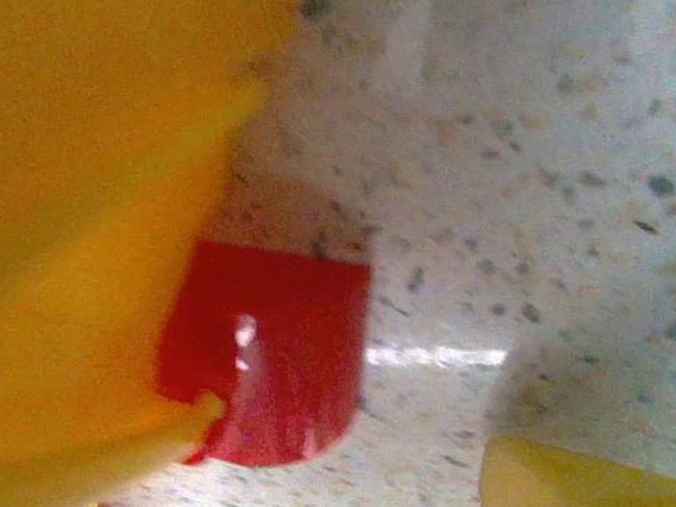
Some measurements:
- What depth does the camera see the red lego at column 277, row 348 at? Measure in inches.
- about 3.2 inches
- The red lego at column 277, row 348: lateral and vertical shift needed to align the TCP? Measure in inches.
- 0.1 inches to the left, 0.9 inches up
